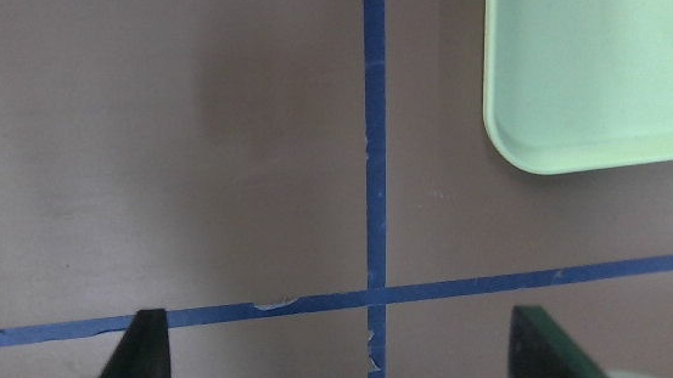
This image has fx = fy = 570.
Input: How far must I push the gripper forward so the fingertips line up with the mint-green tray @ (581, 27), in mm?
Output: Approximately 128 mm.
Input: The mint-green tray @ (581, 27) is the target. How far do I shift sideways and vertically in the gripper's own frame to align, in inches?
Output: Move 4.6 in to the right and 3.5 in up.
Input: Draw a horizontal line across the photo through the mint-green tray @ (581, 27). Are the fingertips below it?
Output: Yes.
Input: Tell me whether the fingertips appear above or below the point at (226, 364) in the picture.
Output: In the picture, the fingertips are above the point at (226, 364).
